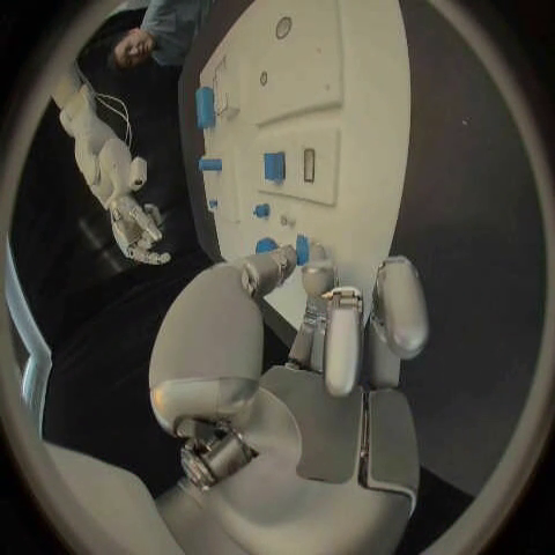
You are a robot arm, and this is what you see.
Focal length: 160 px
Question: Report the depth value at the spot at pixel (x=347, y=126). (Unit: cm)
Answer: roughly 9 cm

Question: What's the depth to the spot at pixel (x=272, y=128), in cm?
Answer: roughly 14 cm

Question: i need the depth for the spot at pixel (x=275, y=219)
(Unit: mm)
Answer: roughly 192 mm

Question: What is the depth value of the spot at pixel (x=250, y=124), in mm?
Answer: roughly 161 mm

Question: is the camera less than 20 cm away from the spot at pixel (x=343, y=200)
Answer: yes

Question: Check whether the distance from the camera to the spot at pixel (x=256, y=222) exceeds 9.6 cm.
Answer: yes

